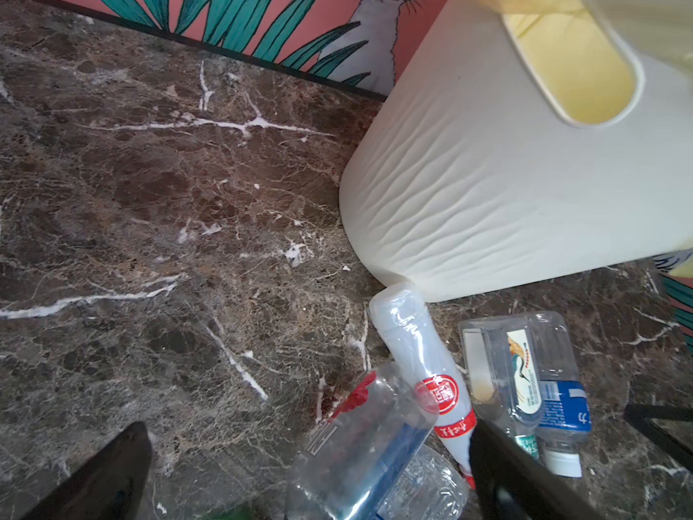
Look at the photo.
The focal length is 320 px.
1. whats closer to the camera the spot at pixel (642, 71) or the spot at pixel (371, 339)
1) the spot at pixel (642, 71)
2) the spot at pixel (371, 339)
1
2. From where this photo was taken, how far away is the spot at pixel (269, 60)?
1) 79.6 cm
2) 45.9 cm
2
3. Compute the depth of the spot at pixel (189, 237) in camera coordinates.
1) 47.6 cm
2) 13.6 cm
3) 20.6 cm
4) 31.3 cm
4
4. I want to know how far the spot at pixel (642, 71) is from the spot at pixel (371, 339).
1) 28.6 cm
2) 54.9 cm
1
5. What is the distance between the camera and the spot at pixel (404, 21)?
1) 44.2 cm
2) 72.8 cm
1
